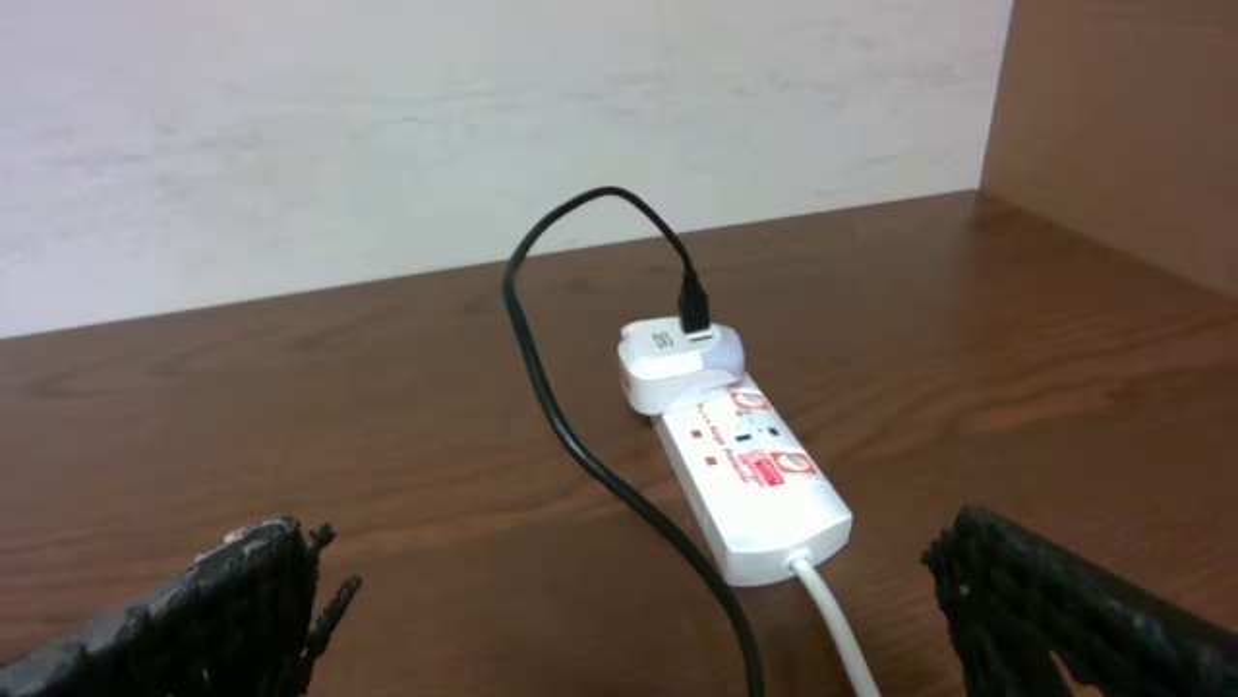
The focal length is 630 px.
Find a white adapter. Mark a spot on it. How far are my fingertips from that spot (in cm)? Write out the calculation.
Where the fingertips would meet: pixel (612, 576), depth: about 9.5 cm
White adapter: pixel (681, 368), depth: about 34.1 cm
Forward = object depth - fingertip depth = 34.1 - 9.5 = 24.6 cm
Right of the fingertips: about 3.7 cm
Down from the fingertips: about -2.2 cm
Straight-line distance = sqrt(forward^2 + right^2 + down^2) = sqrt(24.6^2 + 3.7^2 + (-2.2)^2) = 25.0 cm
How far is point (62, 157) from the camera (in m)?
0.50
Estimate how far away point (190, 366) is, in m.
0.49
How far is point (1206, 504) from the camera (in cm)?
29.9
